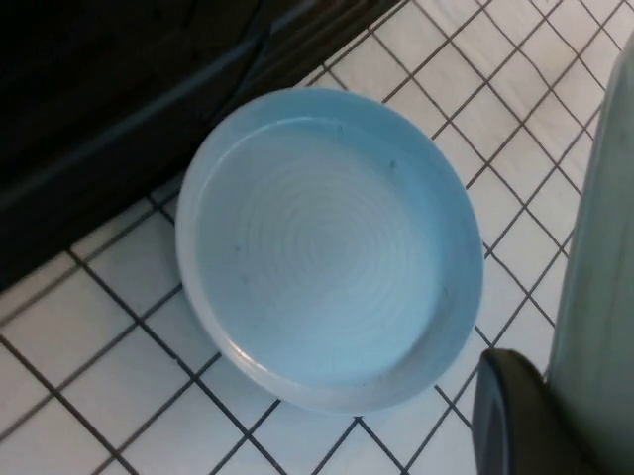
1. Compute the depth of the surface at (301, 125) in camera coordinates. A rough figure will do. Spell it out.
Forty-one centimetres.
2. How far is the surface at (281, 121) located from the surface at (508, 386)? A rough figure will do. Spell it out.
Thirty-three centimetres.
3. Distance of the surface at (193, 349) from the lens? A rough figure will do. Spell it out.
Thirty-five centimetres.
